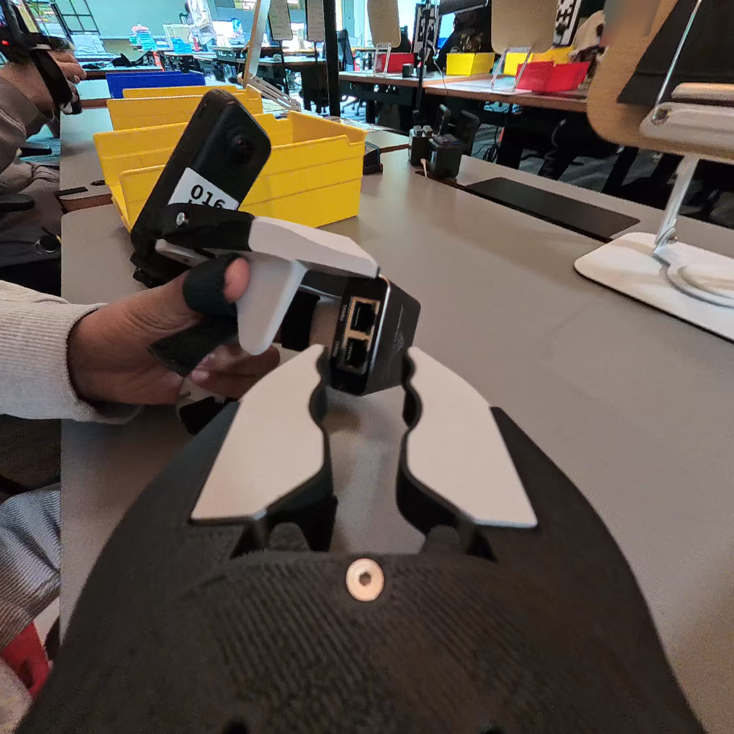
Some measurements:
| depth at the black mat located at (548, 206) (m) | 0.483 |
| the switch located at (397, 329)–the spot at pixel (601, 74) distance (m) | 0.332 |
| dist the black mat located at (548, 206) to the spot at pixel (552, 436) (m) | 0.439 |
